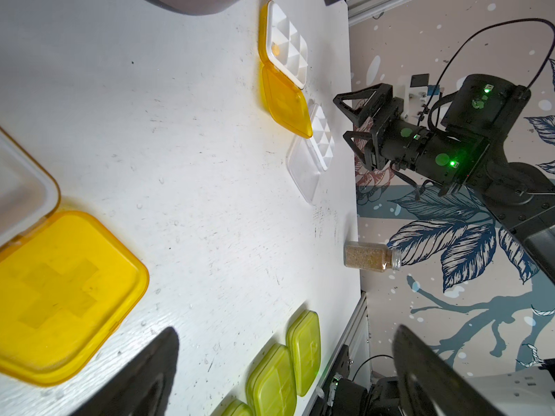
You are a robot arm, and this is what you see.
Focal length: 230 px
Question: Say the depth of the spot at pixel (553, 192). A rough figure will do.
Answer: I'd estimate 9 inches.

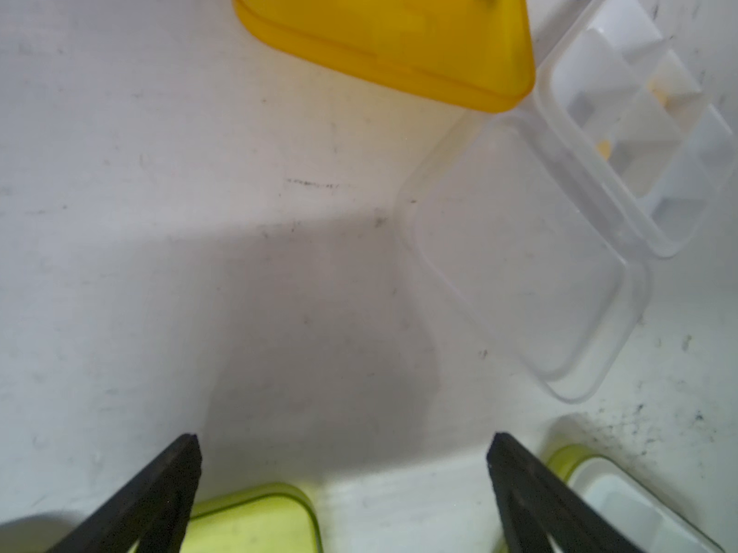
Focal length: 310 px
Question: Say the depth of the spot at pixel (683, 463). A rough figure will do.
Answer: I'd estimate 6 inches.

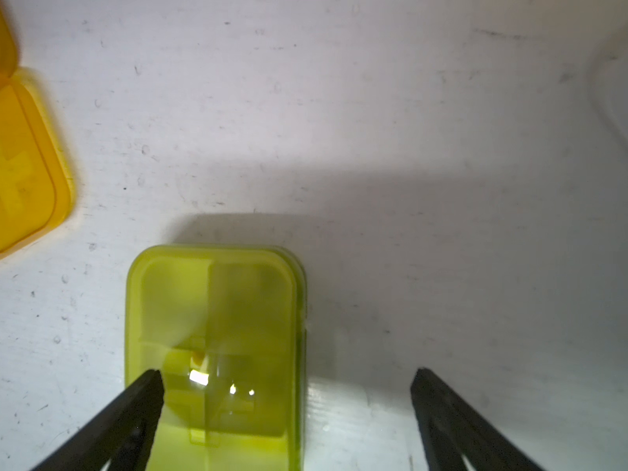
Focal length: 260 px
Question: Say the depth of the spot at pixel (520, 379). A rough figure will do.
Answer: I'd estimate 4 inches.

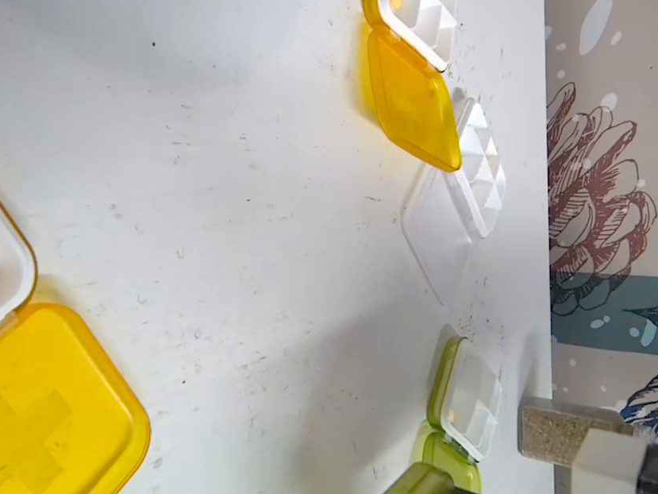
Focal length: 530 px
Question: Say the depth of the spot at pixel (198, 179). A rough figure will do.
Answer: I'd estimate 9 inches.

